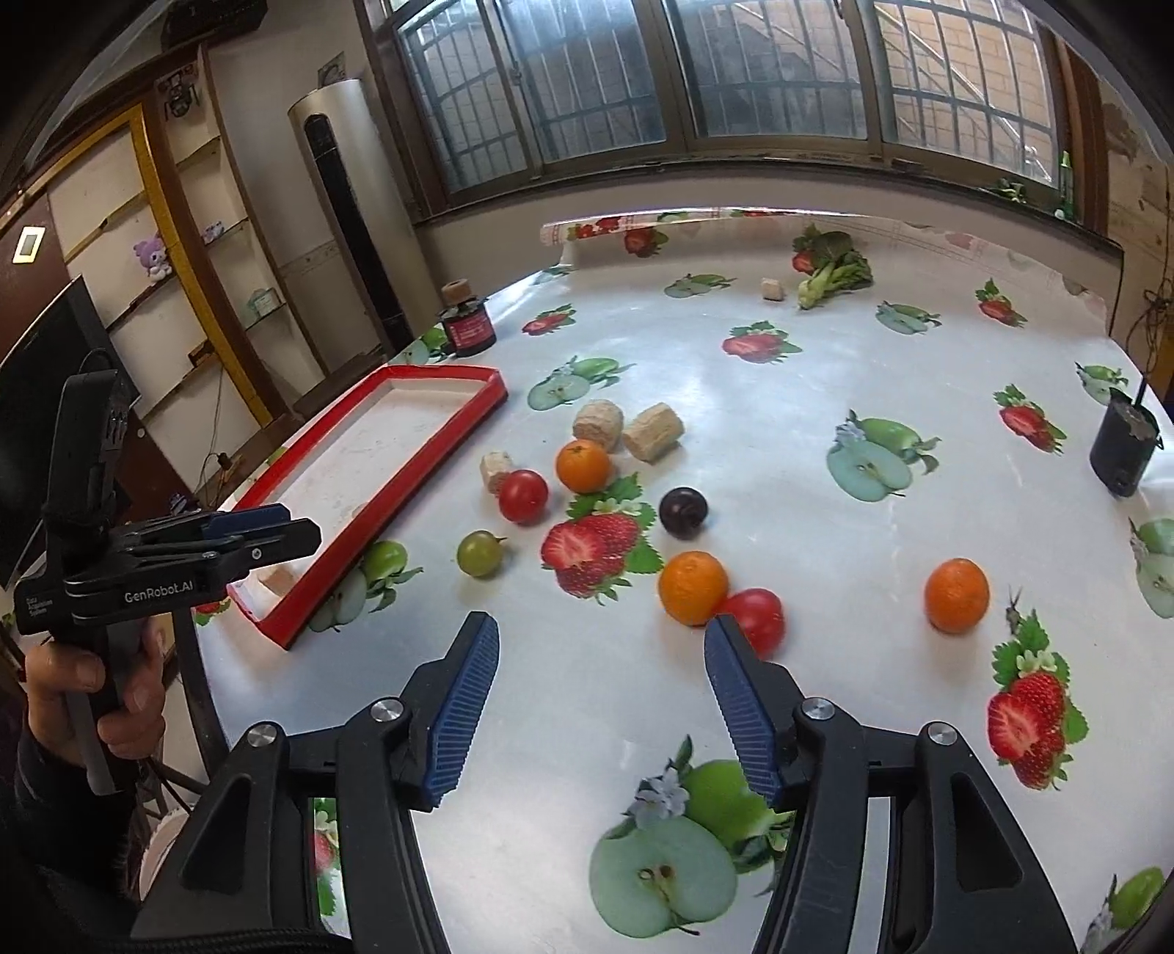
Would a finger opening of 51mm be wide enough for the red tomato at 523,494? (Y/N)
Y
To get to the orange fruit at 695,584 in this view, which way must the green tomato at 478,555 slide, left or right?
Right
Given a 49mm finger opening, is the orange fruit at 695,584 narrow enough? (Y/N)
Y
